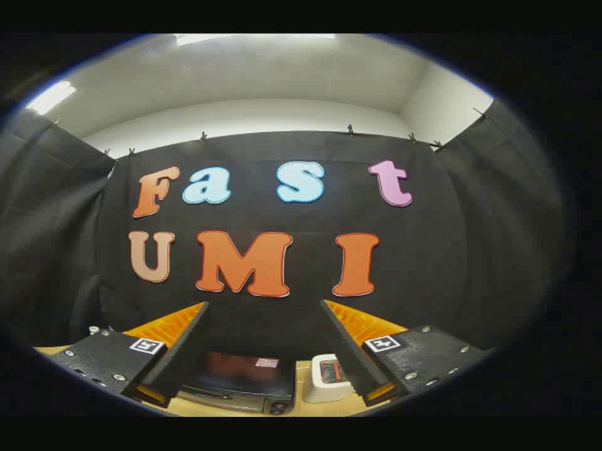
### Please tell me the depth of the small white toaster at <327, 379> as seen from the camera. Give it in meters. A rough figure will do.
0.42m

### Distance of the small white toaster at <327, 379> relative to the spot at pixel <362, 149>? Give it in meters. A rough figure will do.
1.15m

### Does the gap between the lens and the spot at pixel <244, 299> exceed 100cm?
no

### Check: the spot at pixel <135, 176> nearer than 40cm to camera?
no

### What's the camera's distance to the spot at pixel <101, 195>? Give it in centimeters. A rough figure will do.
87cm

